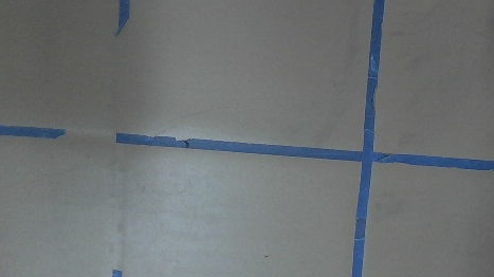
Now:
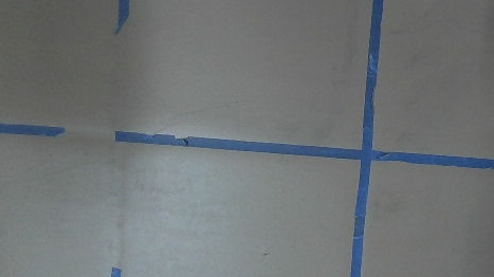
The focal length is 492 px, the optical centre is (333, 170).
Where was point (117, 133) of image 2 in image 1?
[118, 135]
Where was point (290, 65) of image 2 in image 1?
[291, 66]
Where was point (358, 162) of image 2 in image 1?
[359, 164]
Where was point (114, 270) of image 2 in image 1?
[115, 272]
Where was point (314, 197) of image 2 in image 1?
[315, 199]
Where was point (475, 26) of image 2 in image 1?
[476, 28]
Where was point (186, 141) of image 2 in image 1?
[187, 143]
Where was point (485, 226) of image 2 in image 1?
[486, 228]
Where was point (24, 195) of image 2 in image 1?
[25, 197]
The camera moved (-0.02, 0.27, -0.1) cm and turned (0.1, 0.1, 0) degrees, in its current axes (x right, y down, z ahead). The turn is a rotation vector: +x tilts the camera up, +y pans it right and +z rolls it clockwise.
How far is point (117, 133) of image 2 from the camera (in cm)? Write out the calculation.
Same point in image 1: (118, 135)
Lens distortion: small
With the camera's turn undone = (118, 135) rotated by (-0.1, -0.1, 0) degrees = (117, 136)
Shift in y = 136 - 133 = 3 px, too small to triangulate
Depth by eye ≈ 48.9 cm
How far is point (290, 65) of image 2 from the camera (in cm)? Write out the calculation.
Same point in image 1: (291, 66)
Lens distortion: small
With the camera's turn undone = (291, 66) rotated by (-0.1, -0.1, 0) degrees = (290, 67)
Shift in y = 67 - 65 = 2 px, too small to triangulate
Depth by eye ≈ 47.6 cm
